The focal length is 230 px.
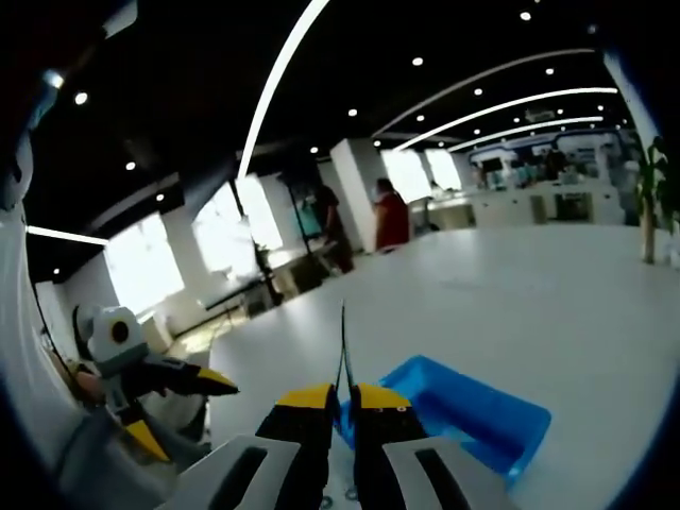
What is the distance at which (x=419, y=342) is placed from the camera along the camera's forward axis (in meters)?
0.339

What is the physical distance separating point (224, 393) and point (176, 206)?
4.659m

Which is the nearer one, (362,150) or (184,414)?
(184,414)

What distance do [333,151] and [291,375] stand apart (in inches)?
185.21

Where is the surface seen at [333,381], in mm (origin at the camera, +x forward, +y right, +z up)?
(315, -15, -165)

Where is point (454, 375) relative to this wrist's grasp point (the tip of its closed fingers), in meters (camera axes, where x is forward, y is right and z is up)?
(0.060, 0.105, -0.038)

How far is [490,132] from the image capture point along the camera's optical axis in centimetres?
387.0

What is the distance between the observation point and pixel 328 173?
468.5 centimetres

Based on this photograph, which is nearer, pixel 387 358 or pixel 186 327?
pixel 387 358

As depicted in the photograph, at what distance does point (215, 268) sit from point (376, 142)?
4347 millimetres

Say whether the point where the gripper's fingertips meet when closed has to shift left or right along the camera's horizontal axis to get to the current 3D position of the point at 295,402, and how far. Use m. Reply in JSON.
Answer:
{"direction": "left", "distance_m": 0.023}

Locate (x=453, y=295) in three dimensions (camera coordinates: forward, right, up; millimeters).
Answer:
(442, 236, -48)

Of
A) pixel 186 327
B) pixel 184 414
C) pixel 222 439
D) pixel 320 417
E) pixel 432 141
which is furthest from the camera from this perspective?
pixel 432 141

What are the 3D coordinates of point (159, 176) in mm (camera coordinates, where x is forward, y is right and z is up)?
(2425, -2869, 1514)

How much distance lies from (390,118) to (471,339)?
433.7 centimetres

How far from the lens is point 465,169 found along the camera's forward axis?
5033 millimetres

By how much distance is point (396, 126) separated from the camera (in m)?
3.852

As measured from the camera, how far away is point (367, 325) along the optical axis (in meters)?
0.455

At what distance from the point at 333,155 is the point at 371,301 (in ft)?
14.730

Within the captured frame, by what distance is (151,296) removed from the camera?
3205 mm

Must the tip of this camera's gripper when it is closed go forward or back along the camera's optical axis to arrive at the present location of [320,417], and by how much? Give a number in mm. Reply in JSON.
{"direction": "back", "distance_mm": 57}

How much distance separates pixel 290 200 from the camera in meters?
2.004

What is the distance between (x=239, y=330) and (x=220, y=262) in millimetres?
3784

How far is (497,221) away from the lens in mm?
2066

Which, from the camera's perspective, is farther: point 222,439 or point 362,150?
point 362,150

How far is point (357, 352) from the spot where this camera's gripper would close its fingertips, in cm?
26.1

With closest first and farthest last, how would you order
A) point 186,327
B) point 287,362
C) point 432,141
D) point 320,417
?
point 320,417
point 287,362
point 186,327
point 432,141
